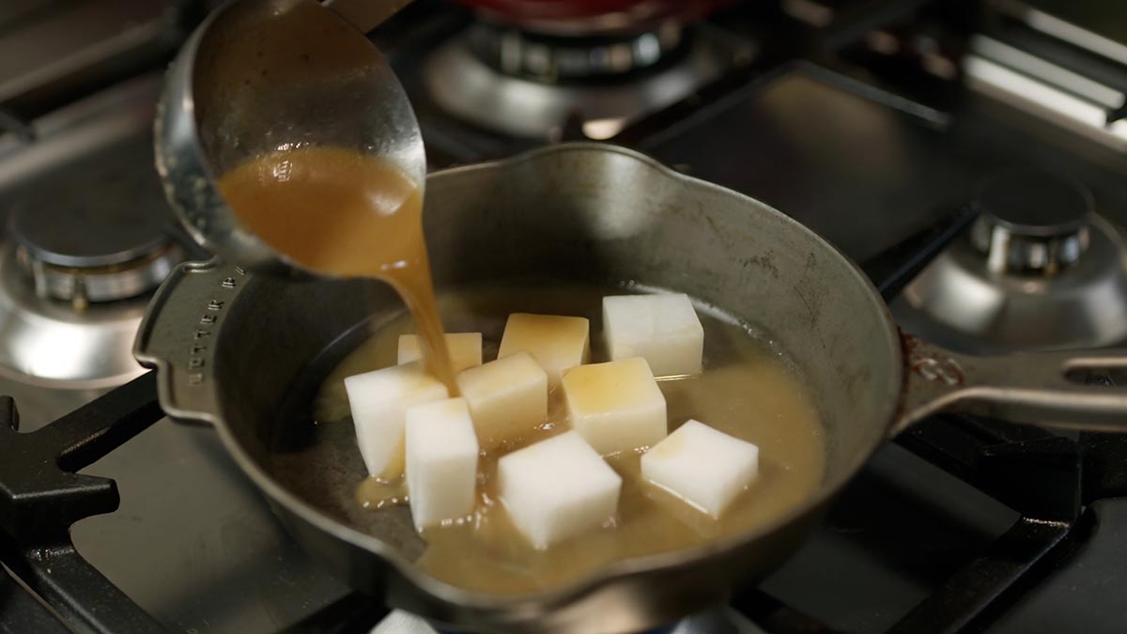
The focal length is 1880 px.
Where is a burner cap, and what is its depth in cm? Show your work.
Position in the image: (92, 242)
Edge pixels: (11, 239), (180, 250)
Size in the image = √((180 - 11)² + (250 - 239)²) = 169 px
Physical size ≈ 6.3 cm
Distance = focal length · physical size / size in the image = 1880 · 6.3 / 169 = 70.1 cm
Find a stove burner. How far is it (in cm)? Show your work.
Position in the image: (573, 77)
Edge pixels: (426, 88), (750, 59)
Size in the image = √((750 - 426)² + (88 - 59)²) = 325 px
Physical size ≈ 13.7 cm
Distance = focal length · physical size / size in the image = 1880 · 13.7 / 325 = 79.2 cm
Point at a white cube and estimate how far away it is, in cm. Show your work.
Position in the image: (440, 461)
Edge pixels: (439, 523), (441, 400)
Size in the image = √((441 - 439)² + (523 - 400)²) = 123 px
Physical size ≈ 3.8 cm
Distance = focal length · physical size / size in the image = 1880 · 3.8 / 123 = 58.1 cm
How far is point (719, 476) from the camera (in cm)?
58.7
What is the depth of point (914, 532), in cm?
61.2
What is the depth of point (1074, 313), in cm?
68.8
